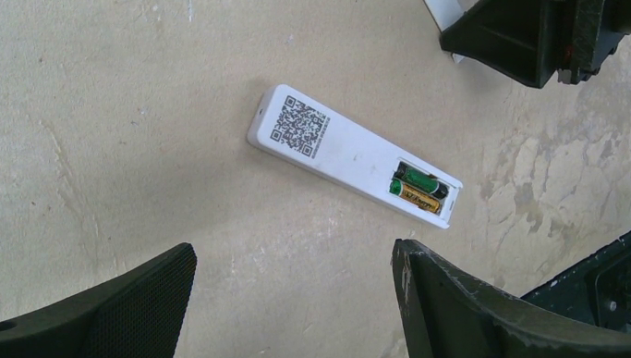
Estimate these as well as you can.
(1) From the camera, how far is pixel (624,325)? Tell me briefly.
Solution: Somewhere near 40.1 cm.
(2) From the camera, how far is pixel (252,47)? Tell me briefly.
Solution: Somewhere near 22.2 cm.
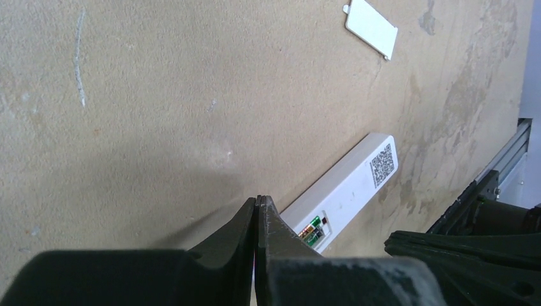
(3) From the camera, how far is pixel (99,231)? Tell me briefly.
Solution: Somewhere near 12.0 cm.
(4) From the camera, how far is pixel (134,198)? Tell me briefly.
Solution: Somewhere near 12.7 cm.
